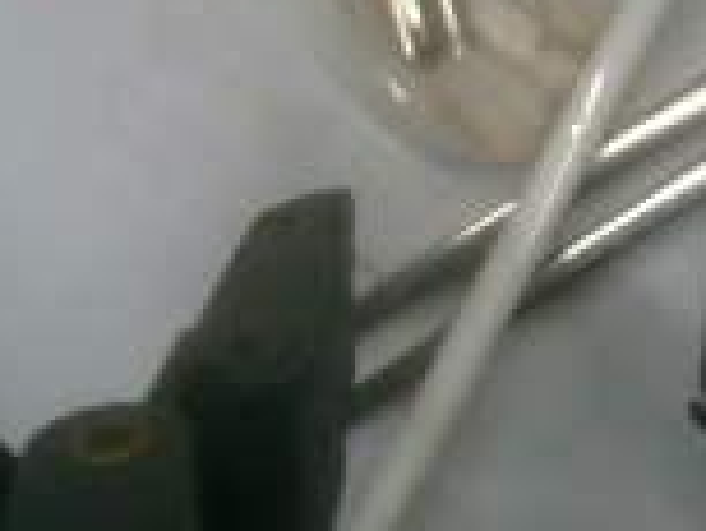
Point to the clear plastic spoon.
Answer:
(459, 34)

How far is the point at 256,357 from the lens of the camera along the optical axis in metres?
0.074

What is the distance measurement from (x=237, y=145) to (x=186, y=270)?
1.8cm

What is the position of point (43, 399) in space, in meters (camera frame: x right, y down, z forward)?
(-0.039, 0.017, 0.135)

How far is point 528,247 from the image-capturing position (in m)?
0.129

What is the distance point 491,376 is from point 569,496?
0.058 feet

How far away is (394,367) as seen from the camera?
13.0cm

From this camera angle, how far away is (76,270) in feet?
0.447

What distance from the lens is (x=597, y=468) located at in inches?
4.94

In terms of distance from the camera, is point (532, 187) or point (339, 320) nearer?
point (339, 320)

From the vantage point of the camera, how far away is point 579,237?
12.9cm

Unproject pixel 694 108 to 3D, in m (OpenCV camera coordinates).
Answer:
(0.045, -0.021, 0.128)

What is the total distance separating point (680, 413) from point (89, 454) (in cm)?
8.1

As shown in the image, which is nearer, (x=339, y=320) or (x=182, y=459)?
(x=182, y=459)

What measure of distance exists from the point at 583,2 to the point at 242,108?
0.159 ft

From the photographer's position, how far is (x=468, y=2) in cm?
13.4

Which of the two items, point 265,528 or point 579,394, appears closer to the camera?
point 265,528

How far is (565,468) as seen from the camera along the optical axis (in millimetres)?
126
